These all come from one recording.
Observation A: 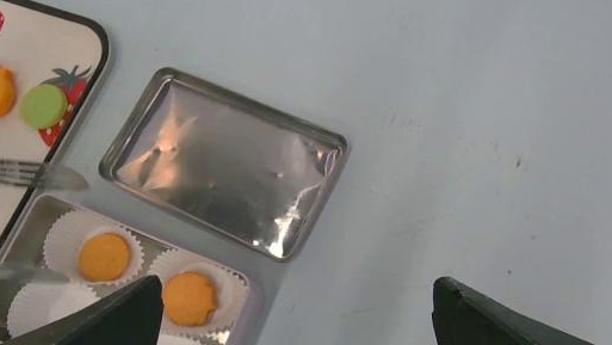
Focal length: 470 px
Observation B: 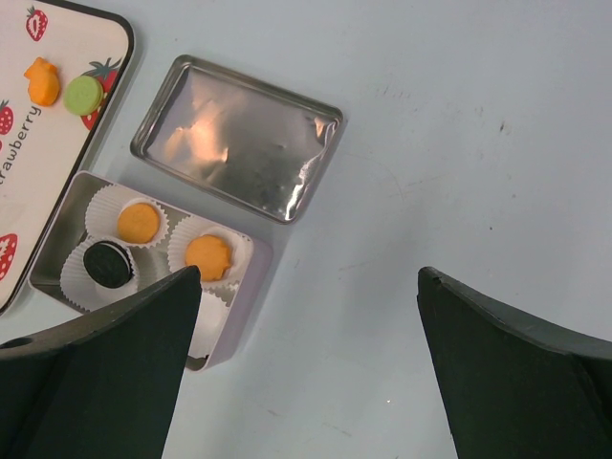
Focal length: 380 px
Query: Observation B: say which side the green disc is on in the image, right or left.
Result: Left
